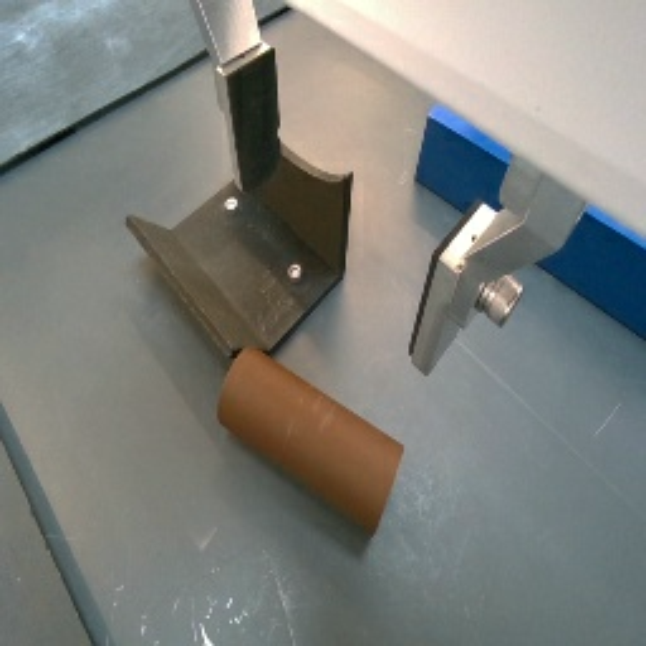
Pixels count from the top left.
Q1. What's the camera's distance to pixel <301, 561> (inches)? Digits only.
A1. 8.5

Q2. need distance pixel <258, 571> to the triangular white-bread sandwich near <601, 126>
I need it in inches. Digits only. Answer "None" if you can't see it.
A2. None

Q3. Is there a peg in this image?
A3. Yes

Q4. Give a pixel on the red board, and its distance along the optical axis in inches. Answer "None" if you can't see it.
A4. None

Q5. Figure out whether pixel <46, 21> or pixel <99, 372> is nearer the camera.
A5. pixel <99, 372>

